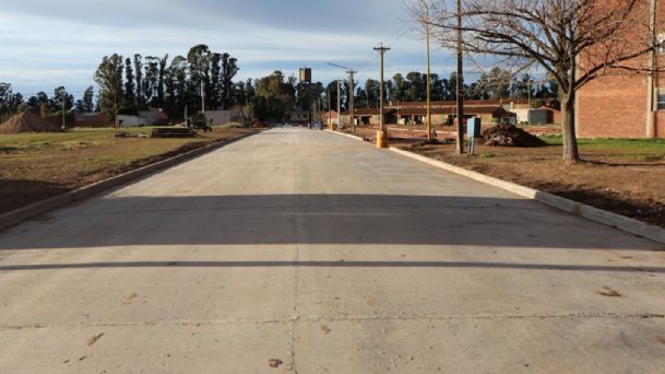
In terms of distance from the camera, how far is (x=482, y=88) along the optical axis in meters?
18.9

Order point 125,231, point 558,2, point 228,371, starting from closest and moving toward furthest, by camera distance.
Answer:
point 228,371 → point 125,231 → point 558,2

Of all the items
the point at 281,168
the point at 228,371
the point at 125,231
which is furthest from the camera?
the point at 281,168

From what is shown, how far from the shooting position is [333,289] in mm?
5732

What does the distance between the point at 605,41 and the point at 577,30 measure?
76 cm

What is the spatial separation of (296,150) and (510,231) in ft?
72.1

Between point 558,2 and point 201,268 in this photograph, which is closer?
point 201,268

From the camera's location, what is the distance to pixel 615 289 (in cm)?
584

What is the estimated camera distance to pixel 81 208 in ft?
37.5

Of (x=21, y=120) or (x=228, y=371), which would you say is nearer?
(x=228, y=371)

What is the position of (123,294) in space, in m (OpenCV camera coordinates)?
(-1.92, 0.99, 5.61)

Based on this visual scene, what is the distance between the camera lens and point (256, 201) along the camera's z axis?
37.6ft

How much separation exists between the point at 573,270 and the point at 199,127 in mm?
66897

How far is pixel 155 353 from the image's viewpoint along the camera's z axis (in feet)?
13.8

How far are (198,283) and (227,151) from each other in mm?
25451

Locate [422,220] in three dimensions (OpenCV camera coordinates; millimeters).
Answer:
(1369, 510, 9393)

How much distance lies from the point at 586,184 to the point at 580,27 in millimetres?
4941

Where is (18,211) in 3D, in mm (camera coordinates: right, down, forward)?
(-5263, 412, 10136)

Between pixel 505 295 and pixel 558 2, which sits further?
pixel 558 2

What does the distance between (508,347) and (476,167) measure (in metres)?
14.7

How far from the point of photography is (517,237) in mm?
8196

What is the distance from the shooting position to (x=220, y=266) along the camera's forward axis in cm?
662

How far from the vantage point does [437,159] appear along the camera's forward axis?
75.5 feet
